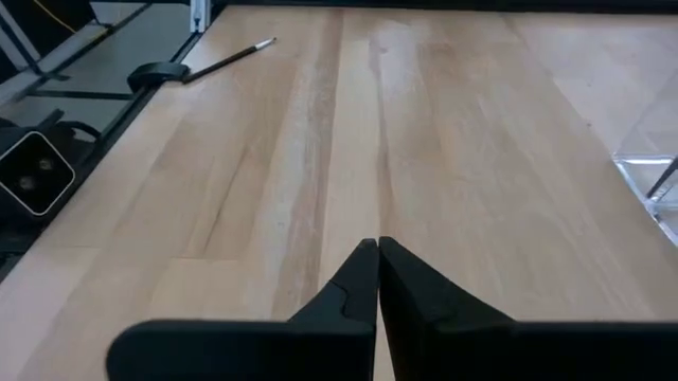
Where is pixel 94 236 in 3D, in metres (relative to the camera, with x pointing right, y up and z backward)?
(-0.165, -0.030, -0.228)

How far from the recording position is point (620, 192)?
25.9 centimetres

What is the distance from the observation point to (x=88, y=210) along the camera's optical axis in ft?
0.80

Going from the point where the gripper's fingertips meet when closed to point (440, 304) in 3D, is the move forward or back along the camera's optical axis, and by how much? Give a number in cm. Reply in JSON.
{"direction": "back", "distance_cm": 4.4}

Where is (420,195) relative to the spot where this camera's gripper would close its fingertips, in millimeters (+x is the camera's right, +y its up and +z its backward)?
(46, 15, -146)

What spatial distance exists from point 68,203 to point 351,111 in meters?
0.24

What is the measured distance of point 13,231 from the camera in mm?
223

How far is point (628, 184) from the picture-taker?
26.5 centimetres

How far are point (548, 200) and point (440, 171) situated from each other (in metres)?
0.08

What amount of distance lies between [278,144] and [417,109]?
0.14m

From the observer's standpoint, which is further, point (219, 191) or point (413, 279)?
point (219, 191)

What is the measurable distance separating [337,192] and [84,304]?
0.554 ft

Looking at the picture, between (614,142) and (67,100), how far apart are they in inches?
95.39

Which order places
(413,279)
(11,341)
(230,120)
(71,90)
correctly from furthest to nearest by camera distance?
(71,90), (230,120), (11,341), (413,279)

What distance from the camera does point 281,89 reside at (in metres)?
0.36

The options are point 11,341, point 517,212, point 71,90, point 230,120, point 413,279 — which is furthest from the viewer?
point 71,90

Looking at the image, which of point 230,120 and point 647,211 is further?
point 230,120

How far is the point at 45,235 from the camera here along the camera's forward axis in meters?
0.23

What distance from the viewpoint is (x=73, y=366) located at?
0.17m

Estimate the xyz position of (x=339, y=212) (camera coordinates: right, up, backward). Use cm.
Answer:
(-0.2, -1.5, -24.3)

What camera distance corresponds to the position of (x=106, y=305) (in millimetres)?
194

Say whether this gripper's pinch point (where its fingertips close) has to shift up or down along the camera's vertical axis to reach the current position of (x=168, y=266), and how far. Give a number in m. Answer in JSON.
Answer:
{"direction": "down", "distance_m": 0.028}

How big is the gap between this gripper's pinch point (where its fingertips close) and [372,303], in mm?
44

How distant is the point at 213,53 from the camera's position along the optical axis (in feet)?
1.38

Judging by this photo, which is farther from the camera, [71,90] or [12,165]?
[71,90]

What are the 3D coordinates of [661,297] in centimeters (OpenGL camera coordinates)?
(18.6, -6.2, -20.0)

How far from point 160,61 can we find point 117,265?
26.7 centimetres
